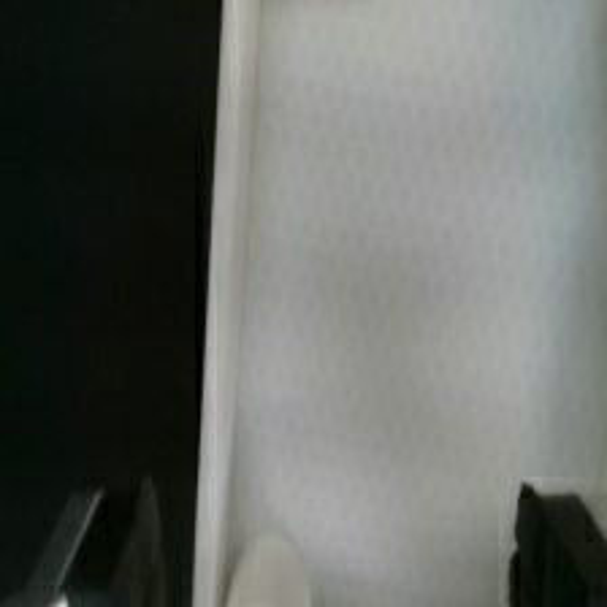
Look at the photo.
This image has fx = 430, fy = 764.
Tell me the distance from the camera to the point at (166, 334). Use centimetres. roughly 16.9 centimeters
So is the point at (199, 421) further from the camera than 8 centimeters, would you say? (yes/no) yes
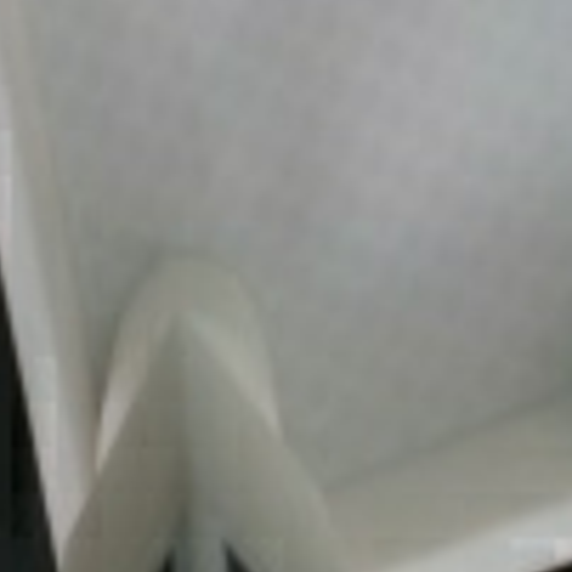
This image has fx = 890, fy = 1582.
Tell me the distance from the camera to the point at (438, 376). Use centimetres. roughly 18.8 centimeters
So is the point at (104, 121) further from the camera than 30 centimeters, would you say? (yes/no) no
